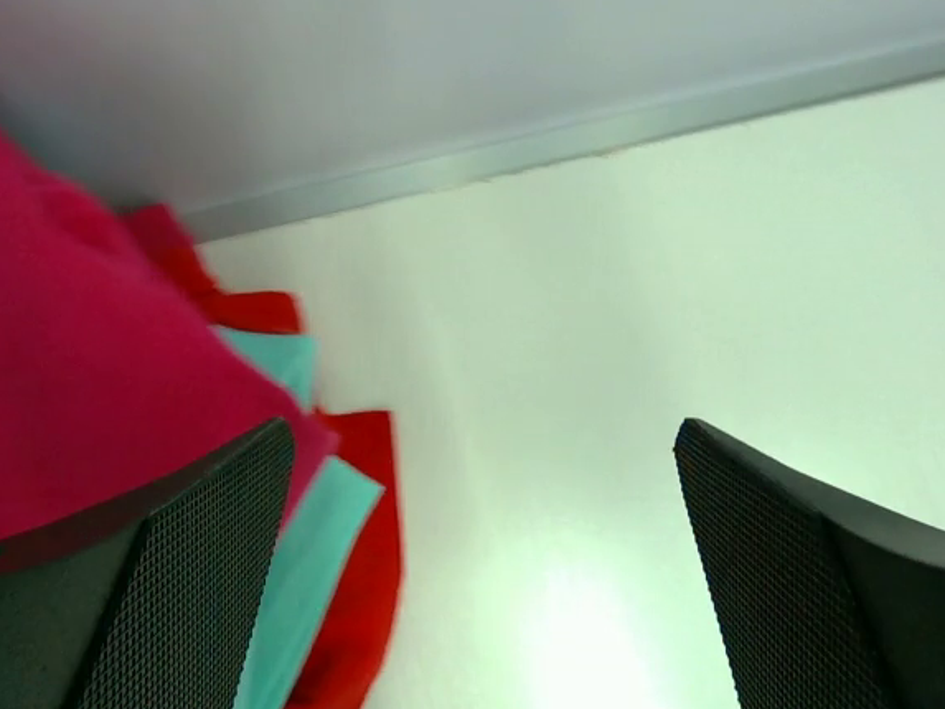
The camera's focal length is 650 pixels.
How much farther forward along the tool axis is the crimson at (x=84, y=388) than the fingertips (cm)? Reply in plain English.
Approx. 3.5 cm.
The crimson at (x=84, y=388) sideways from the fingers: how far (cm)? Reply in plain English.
Probably 12.0 cm left.
